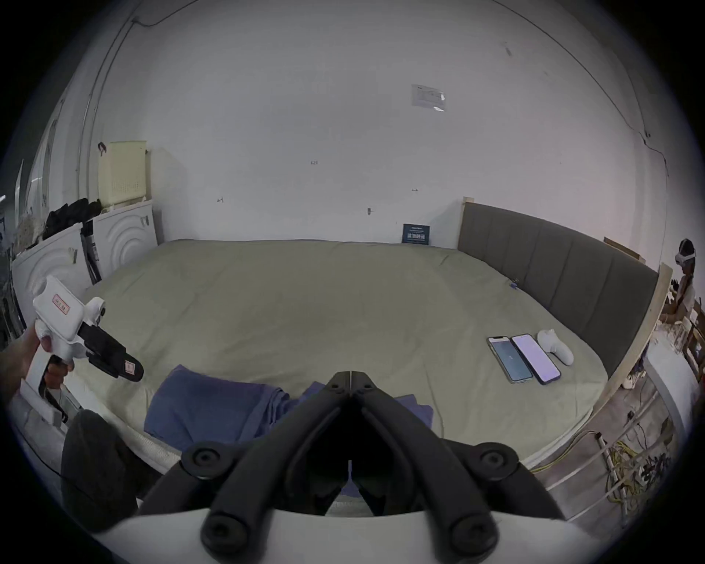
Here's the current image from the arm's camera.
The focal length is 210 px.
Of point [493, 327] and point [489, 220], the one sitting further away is point [489, 220].
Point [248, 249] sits 1.002m from the camera.
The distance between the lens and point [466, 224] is 1.088m.
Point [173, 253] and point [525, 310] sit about 1.620m from each other.
